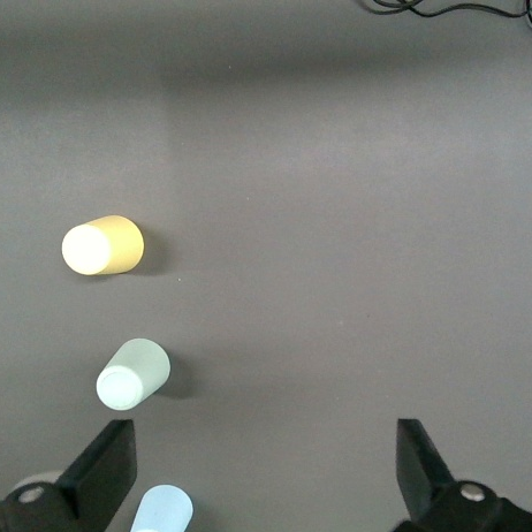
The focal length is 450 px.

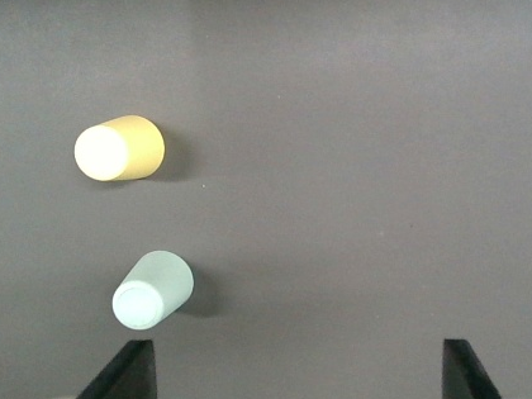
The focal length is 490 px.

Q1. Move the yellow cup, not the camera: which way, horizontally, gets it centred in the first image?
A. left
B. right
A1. B. right

